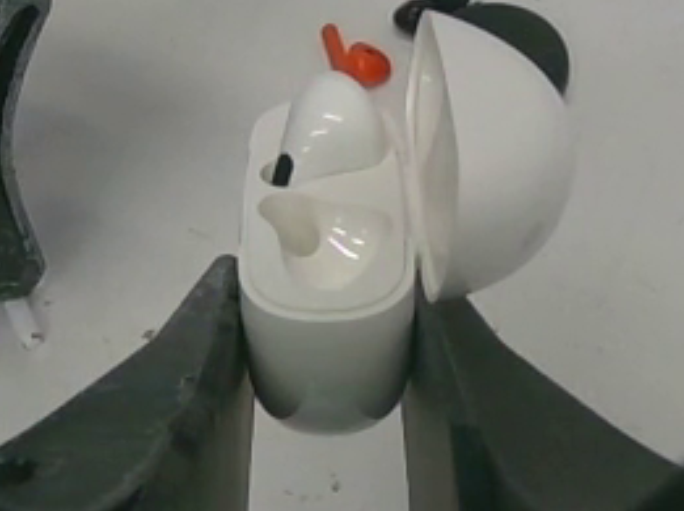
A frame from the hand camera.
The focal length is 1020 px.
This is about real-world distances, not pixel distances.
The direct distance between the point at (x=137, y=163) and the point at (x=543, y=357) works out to 0.15 meters.
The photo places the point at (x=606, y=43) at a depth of 0.34 meters.
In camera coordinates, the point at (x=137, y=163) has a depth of 0.34 meters.
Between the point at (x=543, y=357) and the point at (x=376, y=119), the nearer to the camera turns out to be the point at (x=376, y=119).
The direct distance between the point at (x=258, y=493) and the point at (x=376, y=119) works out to 0.17 meters.
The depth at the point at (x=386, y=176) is 0.13 meters.
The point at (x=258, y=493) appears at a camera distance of 0.28 meters.
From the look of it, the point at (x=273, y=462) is 0.28 meters from the camera.
